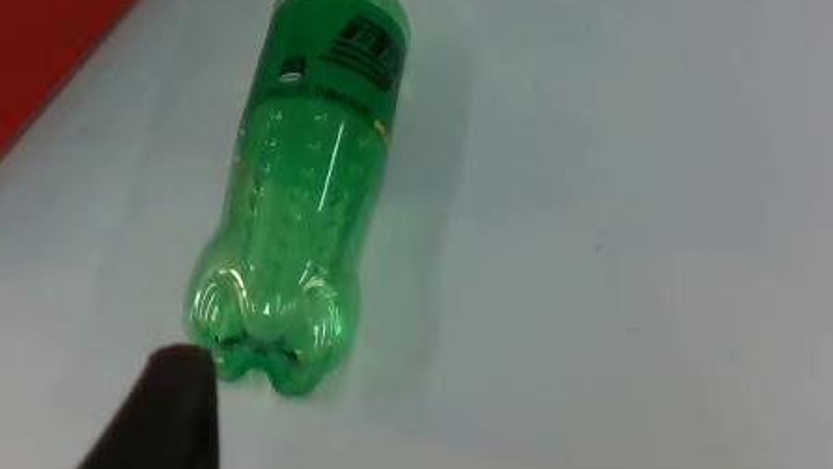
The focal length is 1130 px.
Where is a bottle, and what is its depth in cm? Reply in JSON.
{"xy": [273, 292], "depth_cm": 40.0}
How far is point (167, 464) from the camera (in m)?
0.09
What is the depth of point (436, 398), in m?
0.42
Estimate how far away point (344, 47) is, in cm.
45.4
